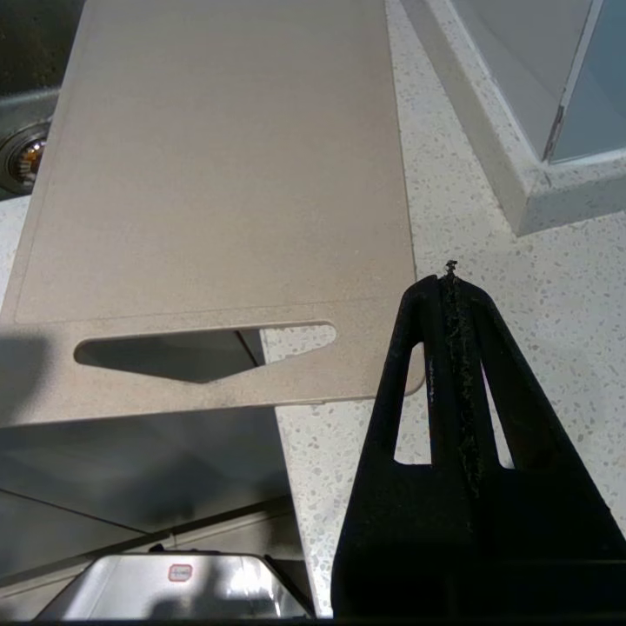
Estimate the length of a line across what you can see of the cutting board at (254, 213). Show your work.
Physical span ≈ 24.8 cm
Edge pixels: (29, 213), (407, 213)
Span in pixels = 407 − 29 = 378 px
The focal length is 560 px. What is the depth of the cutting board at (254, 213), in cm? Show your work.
Depth = focal length × physical span ÷ span in pixels = 560 × 24.8 ÷ 378 = 36.7 cm
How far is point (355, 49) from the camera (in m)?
0.427
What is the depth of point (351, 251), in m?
0.347
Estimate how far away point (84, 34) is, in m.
0.444
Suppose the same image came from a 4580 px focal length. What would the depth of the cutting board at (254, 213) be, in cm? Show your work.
Depth = focal length × physical span ÷ span in pixels = 4580 × 24.8 ÷ 378 = 300.5 cm
